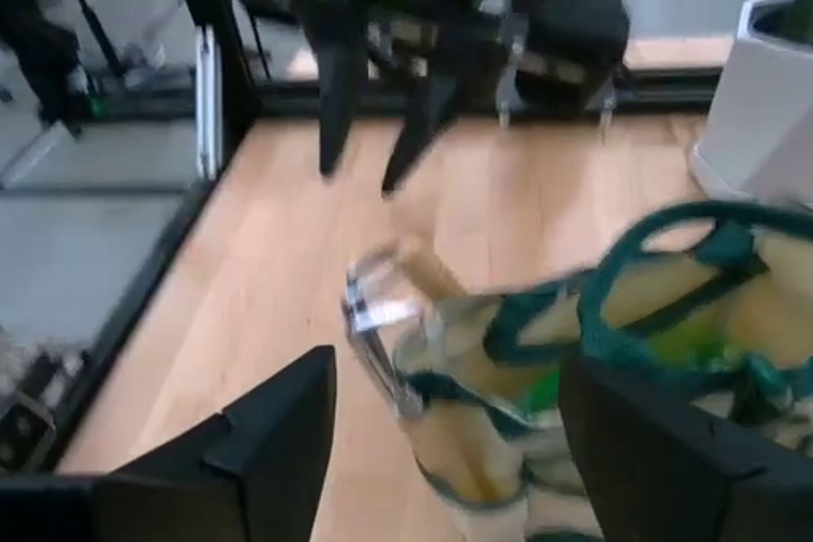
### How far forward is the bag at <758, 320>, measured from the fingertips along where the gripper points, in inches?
The bag at <758, 320> is 4.7 inches ahead.

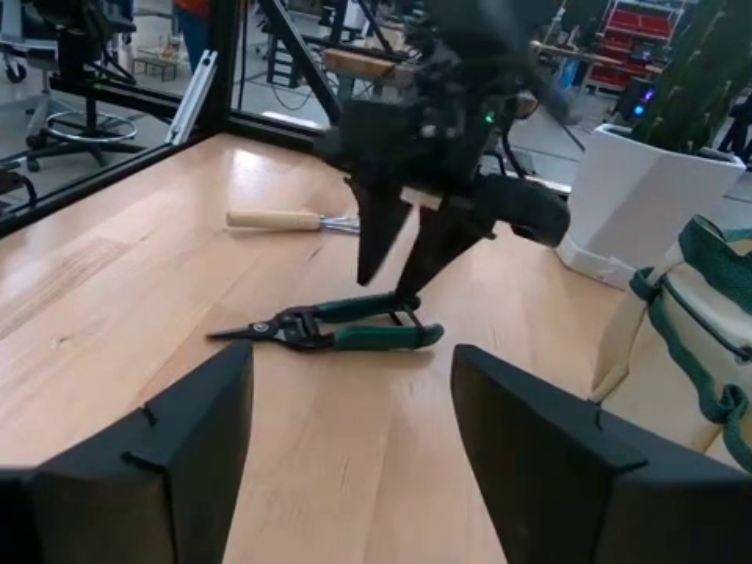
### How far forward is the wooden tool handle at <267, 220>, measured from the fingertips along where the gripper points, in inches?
The wooden tool handle at <267, 220> is 14.7 inches ahead.

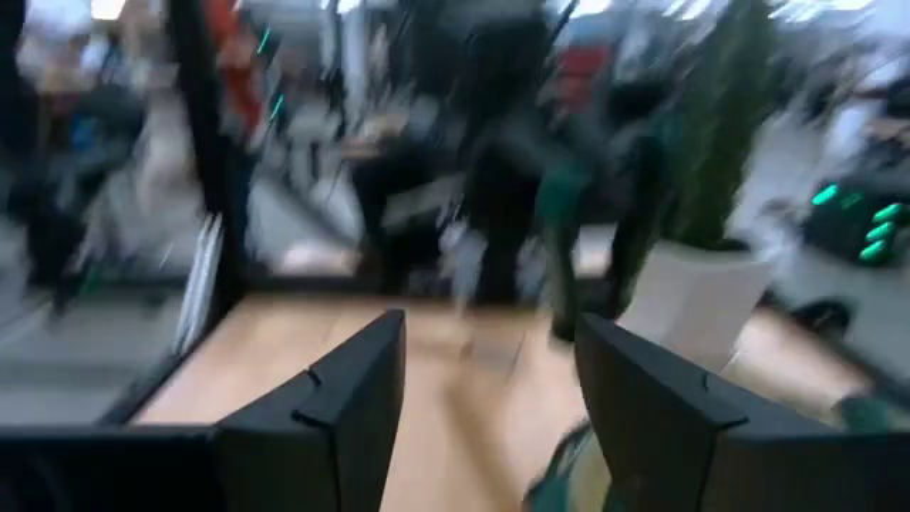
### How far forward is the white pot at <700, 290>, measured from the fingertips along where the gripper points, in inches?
The white pot at <700, 290> is 11.0 inches ahead.

